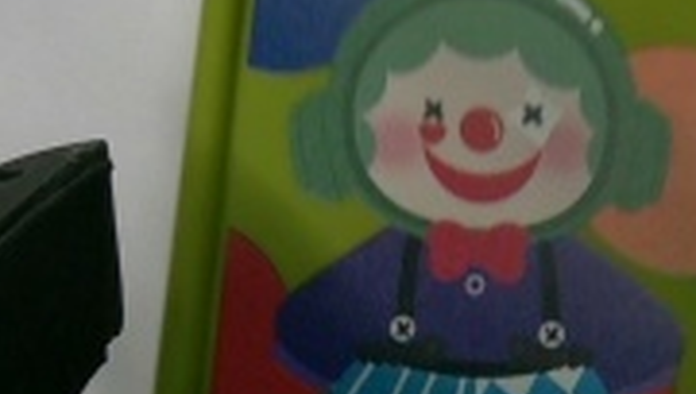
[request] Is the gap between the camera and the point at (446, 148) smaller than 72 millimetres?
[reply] No.
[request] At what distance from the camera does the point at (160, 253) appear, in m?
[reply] 0.121 metres.
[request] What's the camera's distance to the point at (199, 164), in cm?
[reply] 11.0 centimetres.
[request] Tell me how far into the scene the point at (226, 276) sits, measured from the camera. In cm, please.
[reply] 10.8 centimetres.
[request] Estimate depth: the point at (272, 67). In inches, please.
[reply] 4.4 inches.
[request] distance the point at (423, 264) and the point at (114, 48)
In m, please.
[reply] 0.058 metres.
